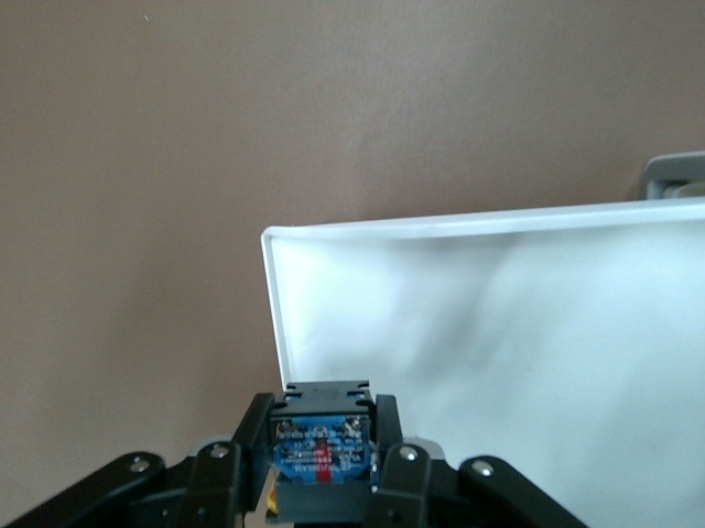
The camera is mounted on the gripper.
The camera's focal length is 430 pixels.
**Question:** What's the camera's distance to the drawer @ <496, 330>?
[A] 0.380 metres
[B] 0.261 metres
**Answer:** [B]

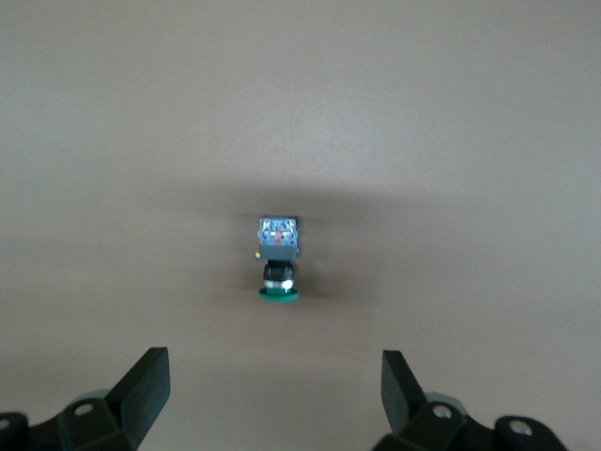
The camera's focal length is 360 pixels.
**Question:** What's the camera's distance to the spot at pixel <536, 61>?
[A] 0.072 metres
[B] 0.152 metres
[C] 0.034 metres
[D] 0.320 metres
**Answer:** [D]

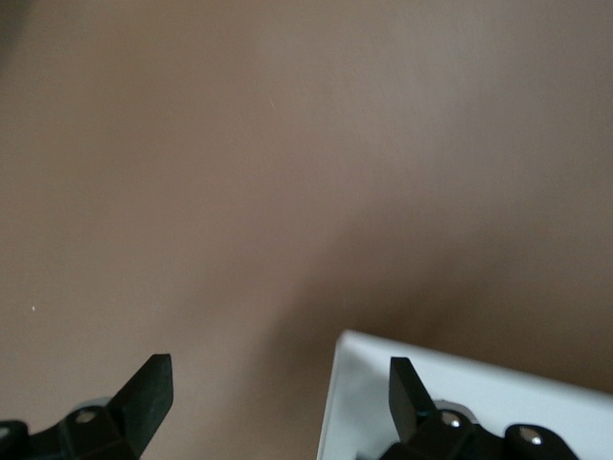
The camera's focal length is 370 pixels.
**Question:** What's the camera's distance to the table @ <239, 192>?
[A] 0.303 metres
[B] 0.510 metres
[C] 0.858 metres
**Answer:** [A]

